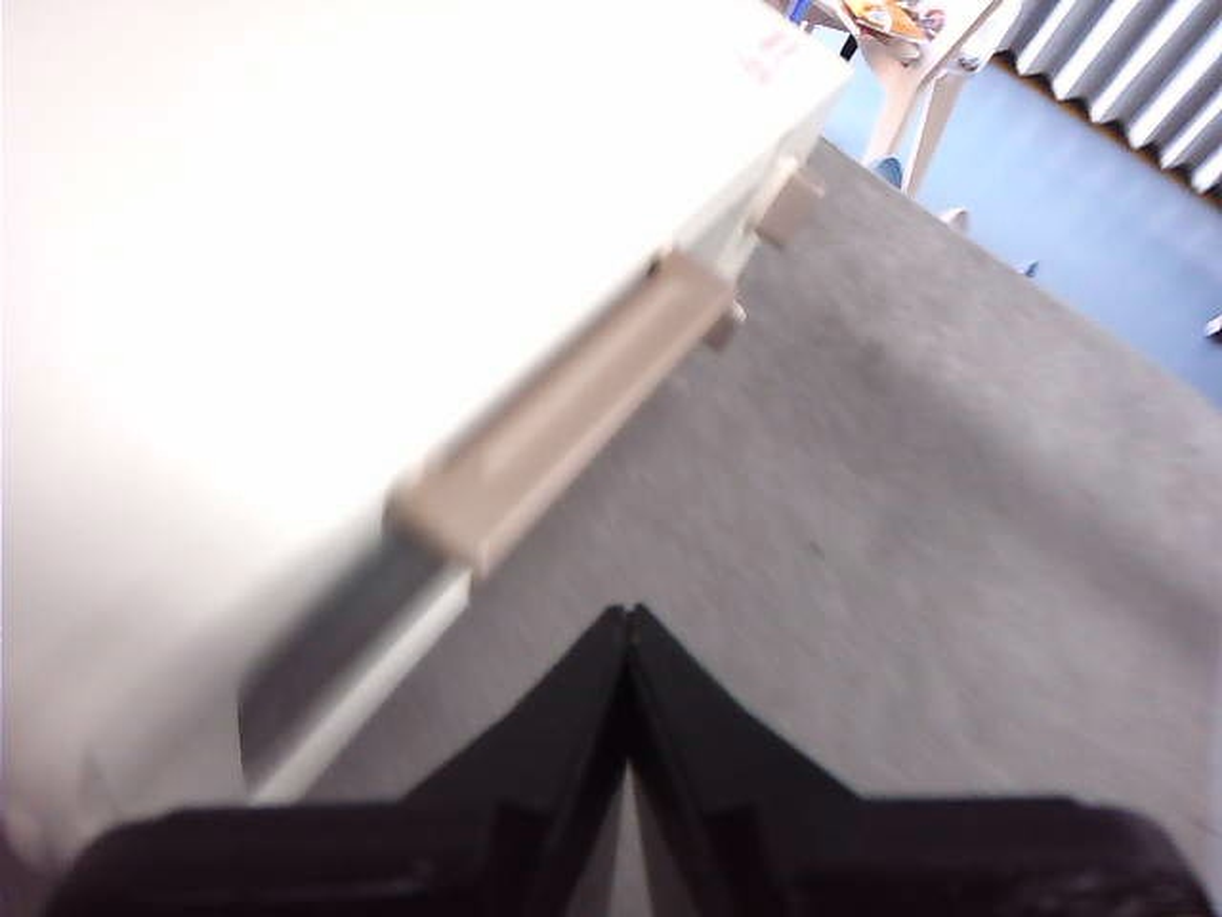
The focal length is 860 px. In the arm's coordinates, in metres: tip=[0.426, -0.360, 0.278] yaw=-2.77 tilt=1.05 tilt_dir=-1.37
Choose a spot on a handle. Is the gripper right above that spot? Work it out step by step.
Handle: at (564, 417)
Where the gripper would land: (551, 789)
Error right in the image ≈ -0.001 m
Error up in the image ≈ 0.098 m
Image right, in the arm's axes = (cos(yaw), sin(yaw)) = (cos(-2.77), sin(-2.77)) = (-0.932, -0.363)
Image up, in the arm's axes = (-sin(yaw), cos(yaw)) = (0.363, -0.932)
Move = error right × image right + error up × image up = -0.001 × (-0.932, -0.363) + 0.098 × (0.363, -0.932) = (0.037, -0.091) m
Target = tip + move = (0.426, -0.360) + (0.037, -0.091) = (0.463, -0.451) m
Distance to move = √(0.037² + (-0.091)²) = 0.098 m
Lined up (within 0.02 m)? 0.098 ≥ 0.02, so no
